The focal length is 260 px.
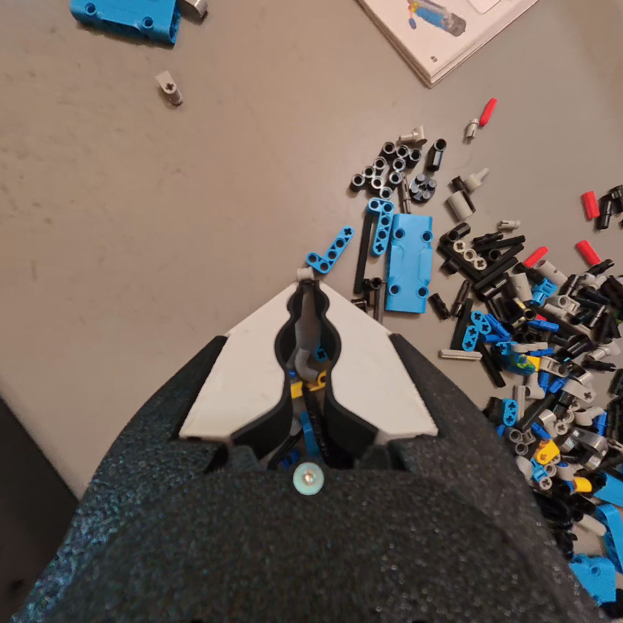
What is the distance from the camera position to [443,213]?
159mm

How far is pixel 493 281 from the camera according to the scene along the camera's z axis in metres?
0.154

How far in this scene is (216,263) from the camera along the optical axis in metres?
0.154

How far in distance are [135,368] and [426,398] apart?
0.156 meters

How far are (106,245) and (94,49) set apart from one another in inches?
4.57

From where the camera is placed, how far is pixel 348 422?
0.226 feet

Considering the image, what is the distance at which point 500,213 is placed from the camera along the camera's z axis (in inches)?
6.28

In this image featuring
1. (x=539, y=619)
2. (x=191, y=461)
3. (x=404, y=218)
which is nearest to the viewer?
(x=539, y=619)

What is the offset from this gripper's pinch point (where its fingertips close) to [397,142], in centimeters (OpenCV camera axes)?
(5.3, -8.7, 0.6)

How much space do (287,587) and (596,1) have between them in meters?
0.320

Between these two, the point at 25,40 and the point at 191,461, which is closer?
the point at 191,461

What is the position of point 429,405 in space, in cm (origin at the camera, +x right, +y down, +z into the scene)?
(3.2, 2.5, 7.0)

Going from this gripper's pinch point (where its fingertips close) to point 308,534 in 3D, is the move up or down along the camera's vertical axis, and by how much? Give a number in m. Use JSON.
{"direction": "down", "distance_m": 0.053}

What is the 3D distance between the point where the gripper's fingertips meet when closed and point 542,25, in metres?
0.216

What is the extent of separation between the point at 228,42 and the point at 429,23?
0.397 ft

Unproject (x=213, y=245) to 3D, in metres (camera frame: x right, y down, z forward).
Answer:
(-0.058, -0.039, 0.154)

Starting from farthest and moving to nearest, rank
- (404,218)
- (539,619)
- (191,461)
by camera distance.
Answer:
(404,218)
(191,461)
(539,619)

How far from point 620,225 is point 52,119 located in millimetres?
346

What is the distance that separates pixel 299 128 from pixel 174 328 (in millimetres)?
140

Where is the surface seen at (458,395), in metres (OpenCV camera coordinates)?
(0.041, 0.023, 0.073)

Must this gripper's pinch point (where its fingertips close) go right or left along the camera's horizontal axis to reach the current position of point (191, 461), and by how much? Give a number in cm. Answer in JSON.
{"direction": "left", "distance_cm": 2.6}

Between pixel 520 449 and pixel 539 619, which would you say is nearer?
pixel 539 619

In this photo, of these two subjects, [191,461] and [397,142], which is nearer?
[191,461]

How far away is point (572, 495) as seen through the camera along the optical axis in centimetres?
15.2

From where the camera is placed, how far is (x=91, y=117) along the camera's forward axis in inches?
6.02

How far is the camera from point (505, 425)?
0.154 metres

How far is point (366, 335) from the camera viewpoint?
0.310ft
